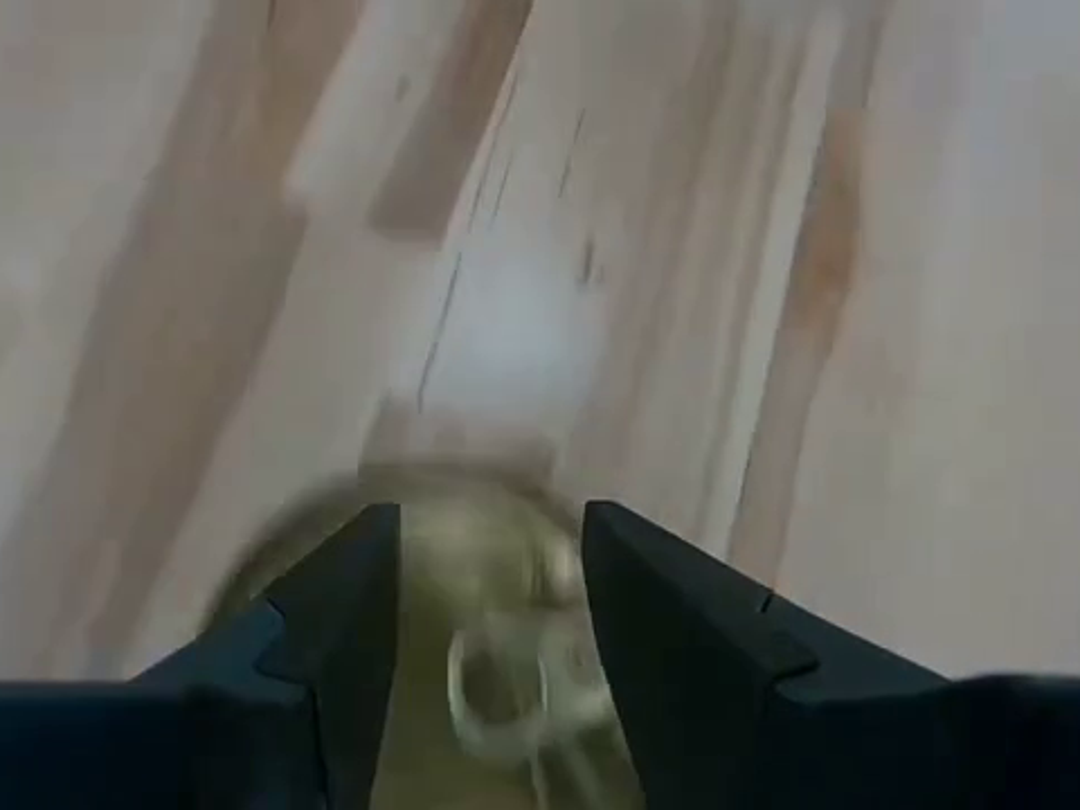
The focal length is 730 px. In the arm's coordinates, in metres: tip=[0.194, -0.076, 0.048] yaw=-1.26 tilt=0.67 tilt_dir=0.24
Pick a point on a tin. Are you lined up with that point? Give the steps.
Tin: pixel (484, 642)
Spot straight below the gripper: (468, 575)
Offset right in the image ≈ 0.004 m
Offset up in the image ≈ -0.015 m
Image right, in the arm's axes = (cos(yaw), sin(yaw)) = (cos(-1.26), sin(-1.26)) = (0.306, -0.952)
Image up, in the arm's axes = (-sin(yaw), cos(yaw)) = (0.952, 0.306)
Move = offset right × image right + offset up × image up = 0.004 × (0.306, -0.952) + (-0.015) × (0.952, 0.306) = (-0.013, -0.008) m
New position = tip + move = (0.194, -0.076) + (-0.013, -0.008) = (0.181, -0.084) m
Distance to move = √((-0.013)² + (-0.008)²) = 0.015 m
Lined up (within 0.02 m)? 0.015 < 0.02, so yes
